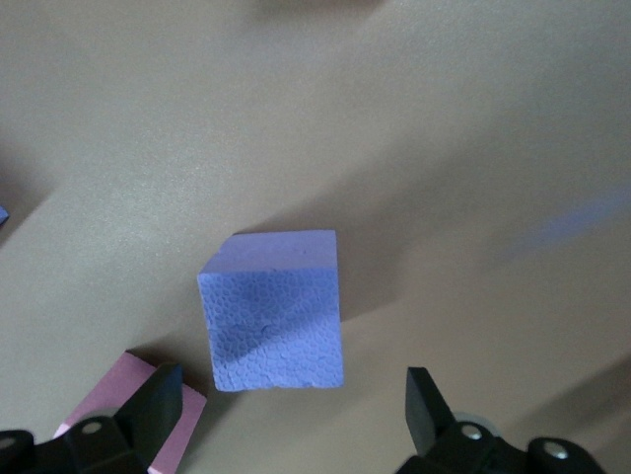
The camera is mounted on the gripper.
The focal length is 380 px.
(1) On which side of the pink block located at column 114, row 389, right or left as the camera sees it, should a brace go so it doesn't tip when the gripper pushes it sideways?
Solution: left
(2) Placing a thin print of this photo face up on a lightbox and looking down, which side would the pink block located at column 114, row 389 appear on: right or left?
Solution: left
